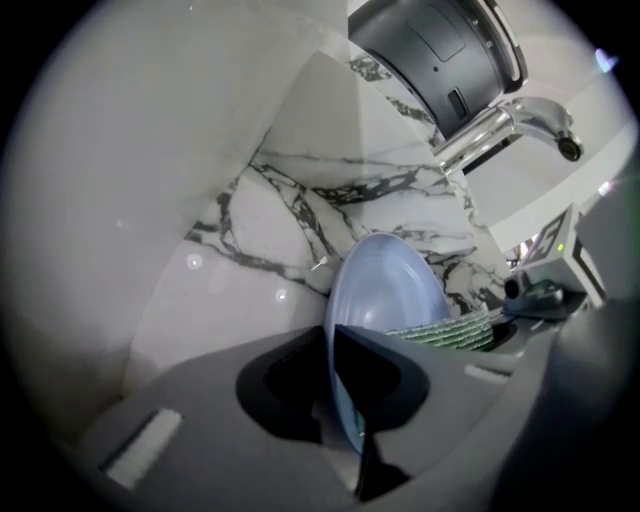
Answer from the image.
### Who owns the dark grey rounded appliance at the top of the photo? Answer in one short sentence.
I can't tell from the photo who owns it.

### I need to know: is the spot at (271, 230) over 8 inches from the camera? Write 1 for yes and 0 for no.
0

### how far is pixel (276, 268) from pixel (202, 270) in real life
Roughly 2 inches.

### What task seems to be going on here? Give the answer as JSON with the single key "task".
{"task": "handling a light blue dish with a gripper"}

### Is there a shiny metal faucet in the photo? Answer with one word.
Yes

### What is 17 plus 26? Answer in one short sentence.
17 plus 26 is 43.

### For the log: distance between the spot at (271, 230) and pixel (200, 348)?
Roughly 4 inches.

### Please verify whether the lens is less than 5 inches from pixel (200, 348). Write 1 for yes and 0 for no.
1

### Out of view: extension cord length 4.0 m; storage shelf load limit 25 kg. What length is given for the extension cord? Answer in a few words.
4.0 m

